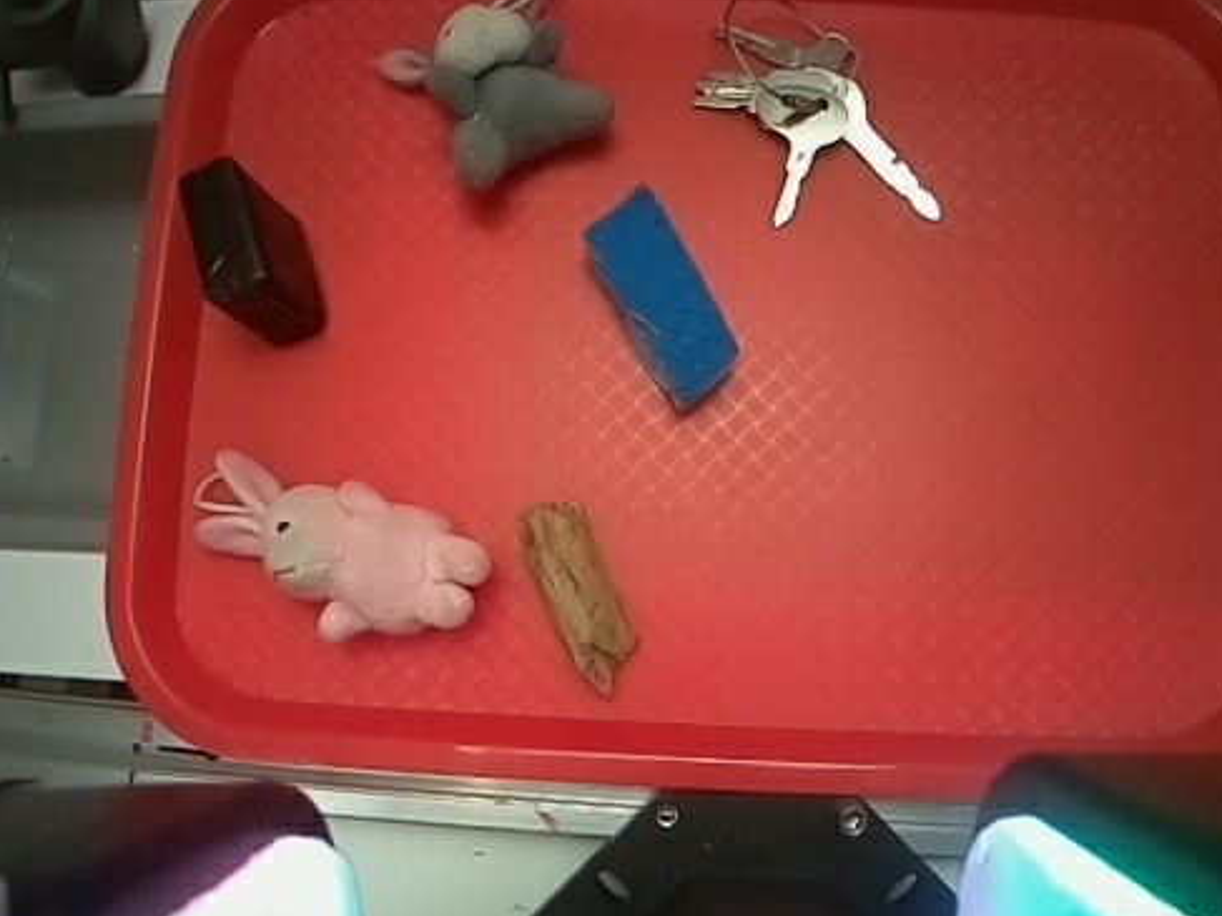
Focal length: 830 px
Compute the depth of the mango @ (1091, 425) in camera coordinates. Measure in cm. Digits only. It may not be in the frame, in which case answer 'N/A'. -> N/A
Locate any box with one point. It may not be in the frame, in which case answer 'N/A'. -> (252, 252)
